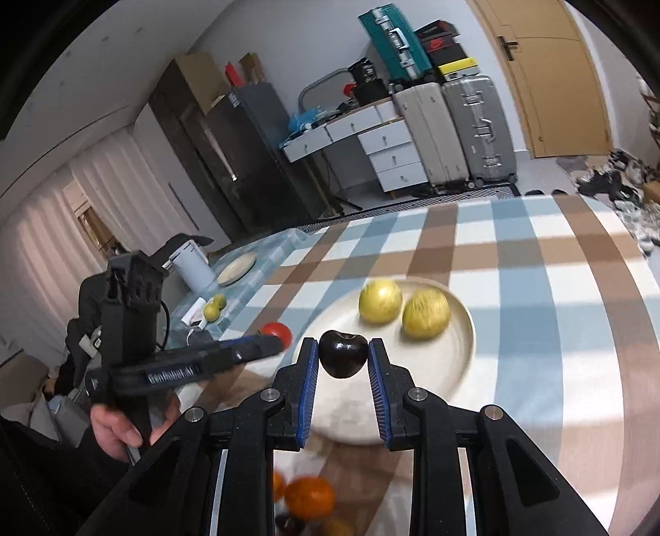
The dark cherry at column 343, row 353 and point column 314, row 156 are 204.0 centimetres apart.
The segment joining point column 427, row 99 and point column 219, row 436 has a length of 152.3 centimetres.
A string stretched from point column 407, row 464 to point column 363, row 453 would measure 3.5 centimetres.
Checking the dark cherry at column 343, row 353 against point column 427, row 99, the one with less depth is the dark cherry at column 343, row 353.
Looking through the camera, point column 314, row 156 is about 183.5 centimetres away.
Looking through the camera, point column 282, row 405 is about 7.3 centimetres away.
